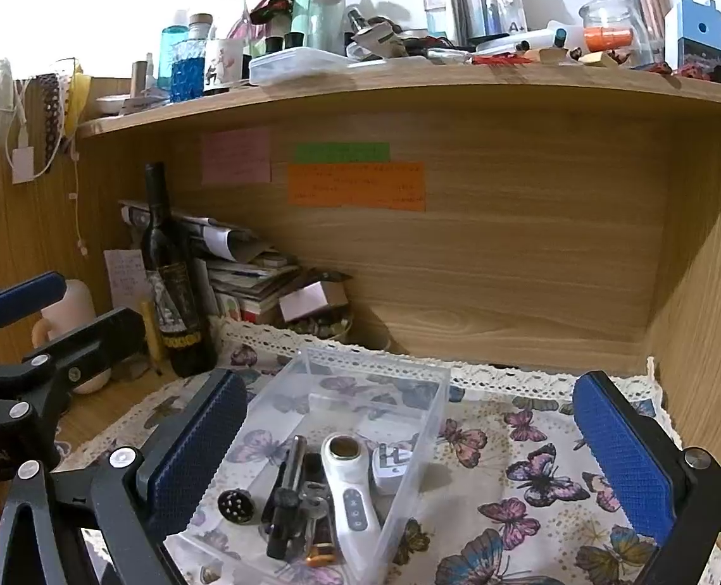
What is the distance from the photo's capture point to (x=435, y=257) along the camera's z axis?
515 mm

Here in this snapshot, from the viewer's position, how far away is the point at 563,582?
0.20 meters

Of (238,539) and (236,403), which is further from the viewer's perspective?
(238,539)

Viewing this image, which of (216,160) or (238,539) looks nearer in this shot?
(238,539)

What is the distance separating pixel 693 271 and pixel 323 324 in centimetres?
45.9

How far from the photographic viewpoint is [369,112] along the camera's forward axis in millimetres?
477

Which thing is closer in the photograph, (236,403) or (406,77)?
(236,403)

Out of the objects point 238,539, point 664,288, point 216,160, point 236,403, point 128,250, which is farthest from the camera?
point 216,160

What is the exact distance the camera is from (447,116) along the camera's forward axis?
1.448 feet

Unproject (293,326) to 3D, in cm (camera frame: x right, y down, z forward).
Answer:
(-9.4, 4.8, 54.0)

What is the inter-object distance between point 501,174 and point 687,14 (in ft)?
0.98

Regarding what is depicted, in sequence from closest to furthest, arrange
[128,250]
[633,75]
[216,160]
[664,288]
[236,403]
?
[236,403], [633,75], [664,288], [128,250], [216,160]

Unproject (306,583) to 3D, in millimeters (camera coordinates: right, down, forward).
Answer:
(-48, 219, 233)

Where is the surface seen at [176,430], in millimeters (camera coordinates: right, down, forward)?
(-45, 33, 83)

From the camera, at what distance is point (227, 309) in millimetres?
537

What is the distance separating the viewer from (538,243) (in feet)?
1.49

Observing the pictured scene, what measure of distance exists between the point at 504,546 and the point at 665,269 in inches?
14.36

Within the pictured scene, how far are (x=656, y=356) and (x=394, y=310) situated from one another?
1.204 feet

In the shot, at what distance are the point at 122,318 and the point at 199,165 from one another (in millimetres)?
567

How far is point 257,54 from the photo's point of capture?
0.42m

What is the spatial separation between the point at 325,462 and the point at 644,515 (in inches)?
11.69

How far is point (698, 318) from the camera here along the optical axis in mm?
271

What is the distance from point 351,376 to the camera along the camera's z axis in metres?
0.48
